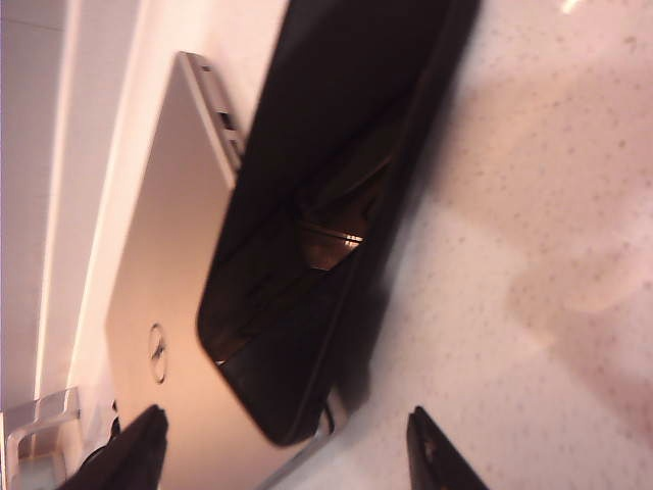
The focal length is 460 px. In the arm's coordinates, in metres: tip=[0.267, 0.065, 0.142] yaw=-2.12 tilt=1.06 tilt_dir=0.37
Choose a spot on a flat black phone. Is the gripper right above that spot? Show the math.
Flat black phone: at (307, 235)
Going straight down, the gripper lands at: (464, 384)
Error right in the image ≈ -0.063 m
Error up in the image ≈ 0.041 m
Image right, in the arm's axes = (cos(yaw), sin(yaw)) = (cos(-2.12), sin(-2.12)) = (-0.522, -0.853)
Image up, in the arm's axes = (-sin(yaw), cos(yaw)) = (0.853, -0.522)
Move = error right × image right + error up × image up = -0.063 × (-0.522, -0.853) + 0.041 × (0.853, -0.522) = (0.068, 0.032) m
New position = tip + move = (0.267, 0.065) + (0.068, 0.032) = (0.335, 0.097) m
Length of the move = √(0.068² + 0.032²) = 0.075 m
Lined up (within 0.02 m)? 0.075 ≥ 0.02, so no
